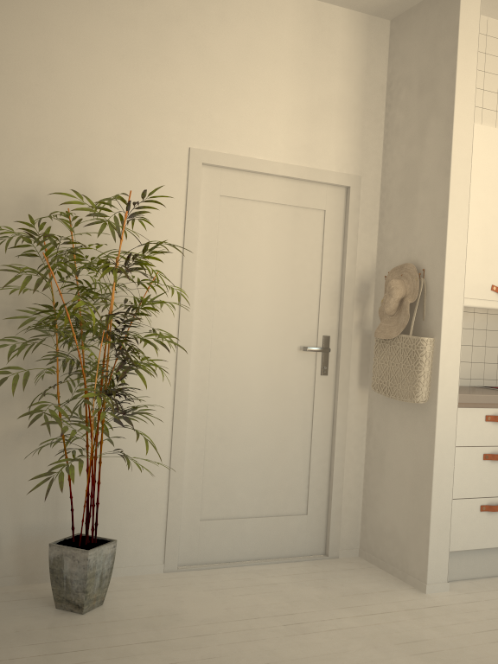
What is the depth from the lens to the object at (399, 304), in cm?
383.6
